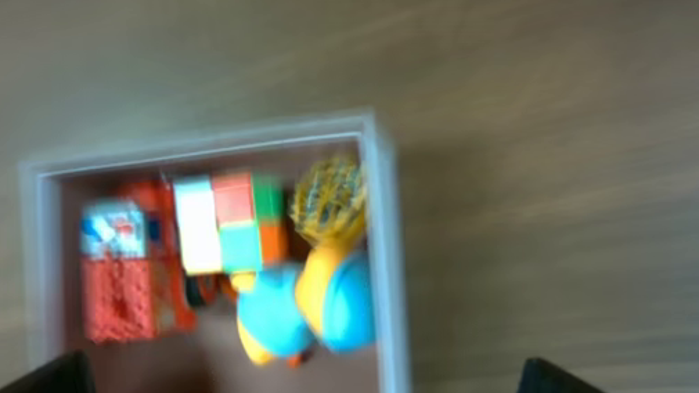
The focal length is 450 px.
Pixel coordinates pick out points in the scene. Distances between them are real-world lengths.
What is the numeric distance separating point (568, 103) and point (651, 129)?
0.043 metres

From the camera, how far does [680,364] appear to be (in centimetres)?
24.2

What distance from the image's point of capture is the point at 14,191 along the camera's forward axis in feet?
1.137

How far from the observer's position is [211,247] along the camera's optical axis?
24.7 cm

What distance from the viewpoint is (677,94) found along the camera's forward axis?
0.821ft

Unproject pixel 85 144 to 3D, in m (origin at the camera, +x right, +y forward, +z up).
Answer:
(-0.206, 0.333, 0.041)

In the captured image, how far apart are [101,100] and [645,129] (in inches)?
14.14

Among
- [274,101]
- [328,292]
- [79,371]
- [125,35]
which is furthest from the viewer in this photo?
[125,35]

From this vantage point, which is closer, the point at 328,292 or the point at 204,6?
the point at 328,292

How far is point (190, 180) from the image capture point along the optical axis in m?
0.259

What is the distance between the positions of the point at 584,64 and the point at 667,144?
0.060 metres

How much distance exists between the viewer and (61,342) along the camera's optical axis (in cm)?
23.3

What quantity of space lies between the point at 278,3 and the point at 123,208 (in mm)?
170

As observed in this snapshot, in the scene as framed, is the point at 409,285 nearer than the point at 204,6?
Yes

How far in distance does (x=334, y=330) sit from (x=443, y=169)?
0.116m

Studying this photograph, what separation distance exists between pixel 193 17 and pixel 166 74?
4.5 centimetres

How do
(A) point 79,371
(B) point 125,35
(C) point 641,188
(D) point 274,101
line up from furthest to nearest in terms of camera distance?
(B) point 125,35 > (D) point 274,101 > (C) point 641,188 > (A) point 79,371

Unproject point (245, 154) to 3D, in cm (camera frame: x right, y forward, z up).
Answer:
(-5.4, 23.0, 2.2)

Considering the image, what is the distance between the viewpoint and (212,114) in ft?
1.017

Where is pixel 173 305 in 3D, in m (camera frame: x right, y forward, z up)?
(-0.103, 0.254, -0.064)

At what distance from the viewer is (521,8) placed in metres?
0.270

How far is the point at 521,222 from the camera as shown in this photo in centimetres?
26.3

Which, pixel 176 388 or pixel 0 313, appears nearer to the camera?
pixel 176 388
